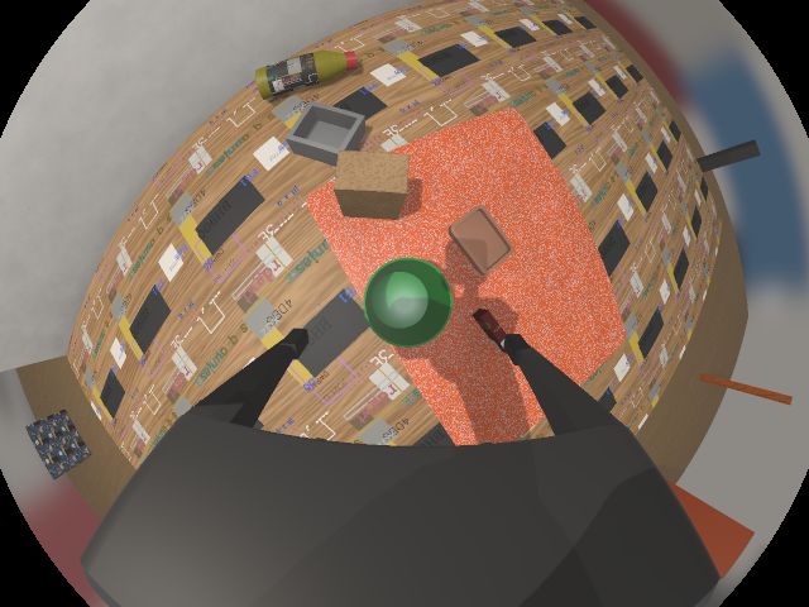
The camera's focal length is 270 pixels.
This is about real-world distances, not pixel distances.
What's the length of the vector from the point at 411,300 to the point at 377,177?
140 mm

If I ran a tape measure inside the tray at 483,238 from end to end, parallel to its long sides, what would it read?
63 mm

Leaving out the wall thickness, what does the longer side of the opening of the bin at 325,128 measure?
61 mm

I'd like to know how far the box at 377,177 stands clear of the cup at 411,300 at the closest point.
54 mm

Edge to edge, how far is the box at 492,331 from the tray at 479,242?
41 mm

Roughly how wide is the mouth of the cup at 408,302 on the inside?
73 mm

